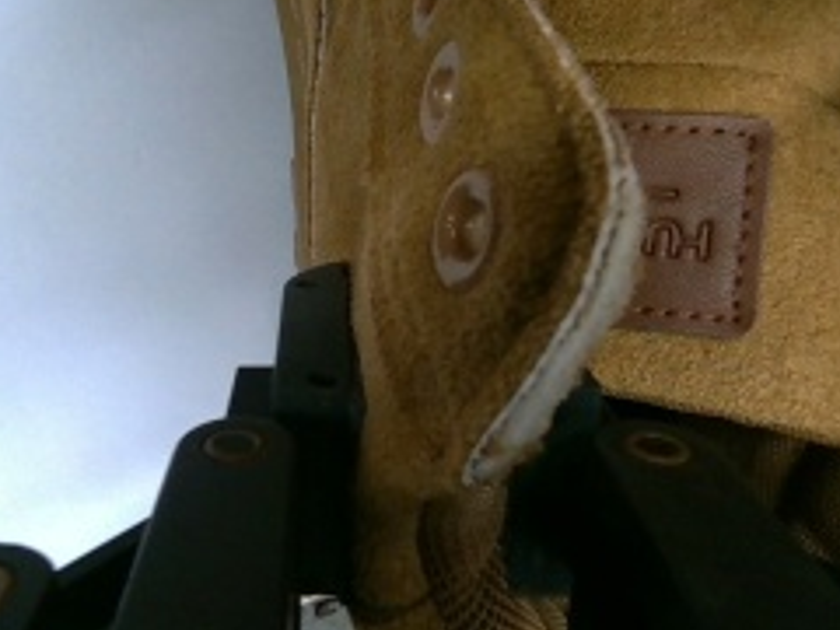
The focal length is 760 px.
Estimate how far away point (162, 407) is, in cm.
22.1
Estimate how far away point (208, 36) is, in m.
0.191
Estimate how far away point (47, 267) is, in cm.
20.6
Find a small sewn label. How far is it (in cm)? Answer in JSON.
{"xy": [694, 225], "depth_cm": 10.3}
